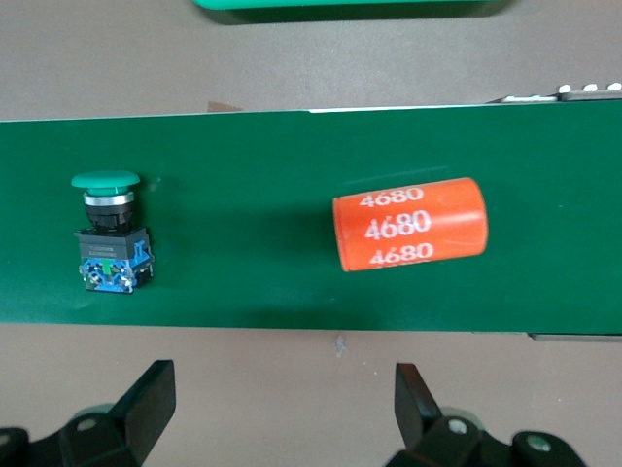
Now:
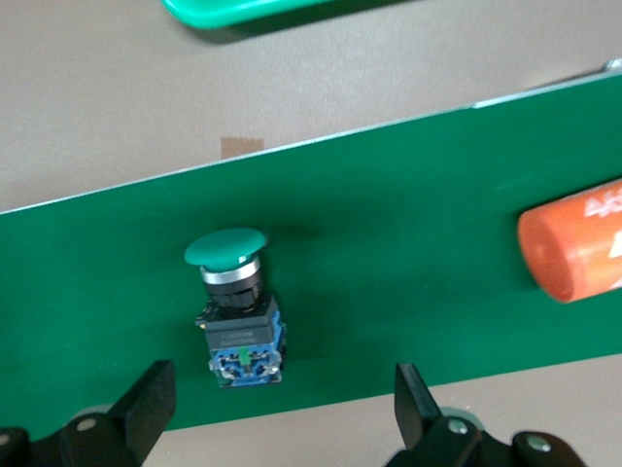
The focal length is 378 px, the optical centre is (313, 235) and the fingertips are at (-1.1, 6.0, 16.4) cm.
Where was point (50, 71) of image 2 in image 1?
[81, 19]
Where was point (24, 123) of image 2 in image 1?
[52, 56]
